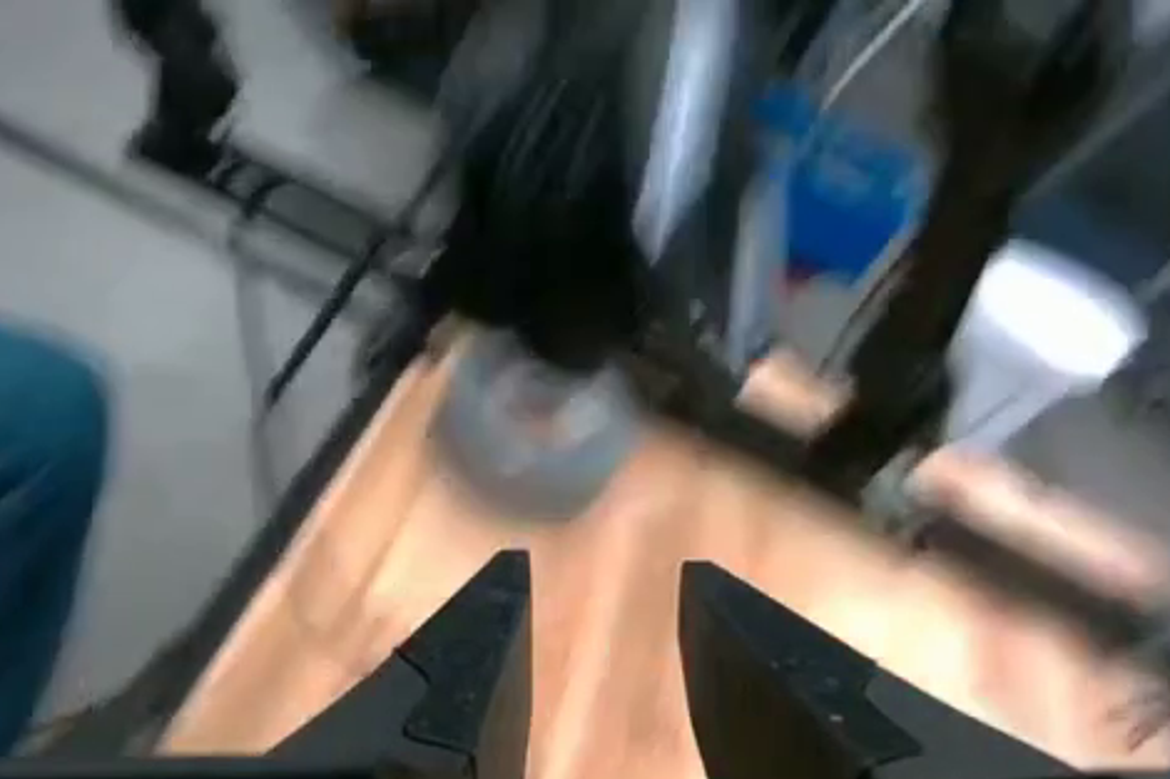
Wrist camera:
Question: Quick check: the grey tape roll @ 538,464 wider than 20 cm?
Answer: no

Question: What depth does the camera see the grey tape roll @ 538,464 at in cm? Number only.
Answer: 52.0

